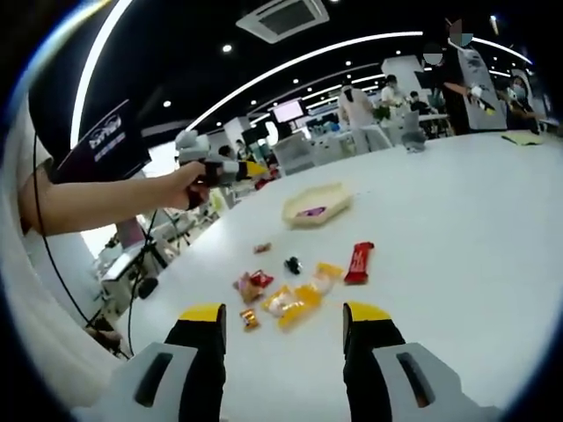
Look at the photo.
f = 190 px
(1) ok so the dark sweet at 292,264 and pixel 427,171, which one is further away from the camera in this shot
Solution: pixel 427,171
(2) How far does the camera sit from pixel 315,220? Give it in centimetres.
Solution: 43.6
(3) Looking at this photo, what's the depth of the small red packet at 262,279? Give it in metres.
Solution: 0.324
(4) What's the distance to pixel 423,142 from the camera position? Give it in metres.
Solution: 0.622
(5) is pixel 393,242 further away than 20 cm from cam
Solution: Yes
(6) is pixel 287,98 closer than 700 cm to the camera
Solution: Yes
